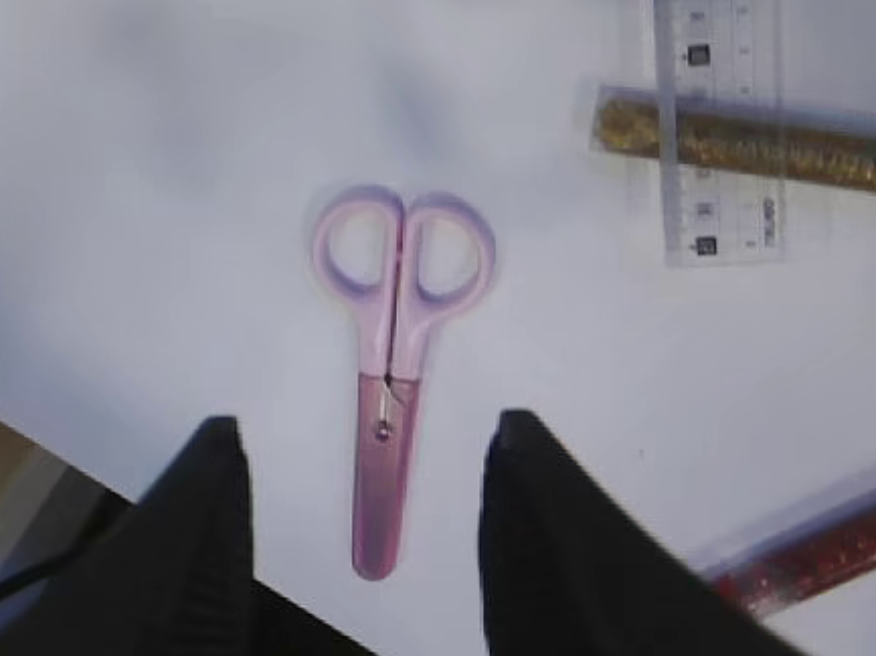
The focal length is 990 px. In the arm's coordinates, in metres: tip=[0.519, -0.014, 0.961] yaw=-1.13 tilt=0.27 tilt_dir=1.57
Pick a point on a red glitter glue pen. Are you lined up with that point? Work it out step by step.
Red glitter glue pen: pixel (870, 523)
Going straight down, the gripper lands at: (493, 140)
Error right in the picture ≈ 0.108 m
Error up in the picture ≈ -0.096 m
Picture right, in the arm's axes = (cos(yaw), sin(yaw)) = (cos(-1.13), sin(-1.13)) = (0.427, -0.904)
Picture up, in the arm's axes = (-sin(yaw), cos(yaw)) = (0.904, 0.427)
Move = error right × picture right + error up × picture up = 0.108 × (0.427, -0.904) + (-0.096) × (0.904, 0.427) = (-0.041, -0.139) m
Goal = tip + move = (0.519, -0.014) + (-0.041, -0.139) = (0.478, -0.153) m
Distance to move = √((-0.041)² + (-0.139)²) = 0.145 m
Lined up (within 0.02 m)? 0.145 ≥ 0.02, so no
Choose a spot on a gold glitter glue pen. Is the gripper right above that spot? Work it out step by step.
Gold glitter glue pen: pixel (800, 150)
Going straight down, the gripper lands at: (493, 140)
Error right in the picture ≈ 0.079 m
Error up in the picture ≈ 0.004 m
Picture right, in the arm's axes = (cos(yaw), sin(yaw)) = (cos(-1.13), sin(-1.13)) = (0.427, -0.904)
Picture up, in the arm's axes = (-sin(yaw), cos(yaw)) = (0.904, 0.427)
Move = error right × picture right + error up × picture up = 0.079 × (0.427, -0.904) + 0.004 × (0.904, 0.427) = (0.037, -0.070) m
Goal = tip + move = (0.519, -0.014) + (0.037, -0.070) = (0.556, -0.084) m
Distance to move = √(0.037² + (-0.070)²) = 0.079 m
Lined up (within 0.02 m)? 0.079 ≥ 0.02, so no
